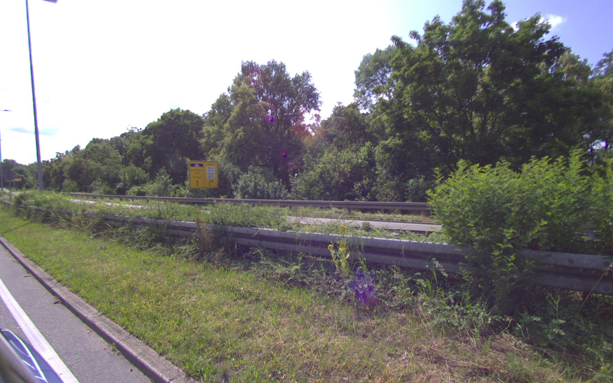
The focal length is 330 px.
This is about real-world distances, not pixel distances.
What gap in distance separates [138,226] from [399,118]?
12940mm

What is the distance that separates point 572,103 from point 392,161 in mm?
7782

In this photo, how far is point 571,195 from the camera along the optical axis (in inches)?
110

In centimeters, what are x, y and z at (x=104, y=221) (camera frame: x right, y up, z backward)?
(-566, -82, -919)

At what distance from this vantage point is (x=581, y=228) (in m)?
2.72

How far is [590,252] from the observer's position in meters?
2.97

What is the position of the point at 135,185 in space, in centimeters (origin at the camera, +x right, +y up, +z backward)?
(-2601, 92, -4987)

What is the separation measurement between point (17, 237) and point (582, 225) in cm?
1305

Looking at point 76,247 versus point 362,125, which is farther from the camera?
point 362,125

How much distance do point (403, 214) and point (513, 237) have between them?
1461 cm

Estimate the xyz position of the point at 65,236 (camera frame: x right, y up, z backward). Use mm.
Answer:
(-7039, -1273, -9536)

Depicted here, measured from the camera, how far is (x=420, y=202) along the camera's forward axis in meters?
15.8

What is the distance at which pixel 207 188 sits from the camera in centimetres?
2819

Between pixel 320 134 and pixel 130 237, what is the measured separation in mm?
48659

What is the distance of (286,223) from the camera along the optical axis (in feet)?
16.1

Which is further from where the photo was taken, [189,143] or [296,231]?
[189,143]

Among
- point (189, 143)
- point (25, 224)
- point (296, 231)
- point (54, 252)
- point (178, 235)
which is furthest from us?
point (189, 143)

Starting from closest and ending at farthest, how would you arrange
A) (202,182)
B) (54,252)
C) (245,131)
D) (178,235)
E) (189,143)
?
(178,235) → (54,252) → (202,182) → (245,131) → (189,143)

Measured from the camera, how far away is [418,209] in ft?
47.9

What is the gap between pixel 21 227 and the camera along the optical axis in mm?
12671

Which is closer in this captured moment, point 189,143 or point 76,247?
point 76,247

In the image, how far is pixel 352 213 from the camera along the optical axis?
16848 mm

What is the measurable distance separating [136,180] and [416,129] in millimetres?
44948
